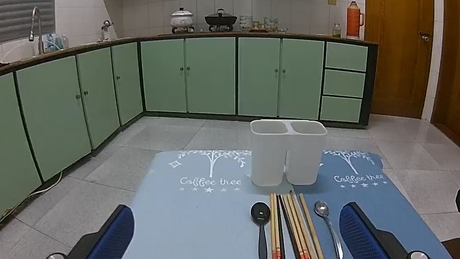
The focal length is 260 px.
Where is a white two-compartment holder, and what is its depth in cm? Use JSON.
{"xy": [274, 138], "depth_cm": 47.4}
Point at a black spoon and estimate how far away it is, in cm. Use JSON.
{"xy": [260, 212], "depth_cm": 43.1}
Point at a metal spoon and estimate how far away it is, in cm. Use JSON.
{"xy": [320, 206], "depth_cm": 44.4}
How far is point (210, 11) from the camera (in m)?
2.438
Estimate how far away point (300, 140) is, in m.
0.479
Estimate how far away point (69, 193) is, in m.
1.227
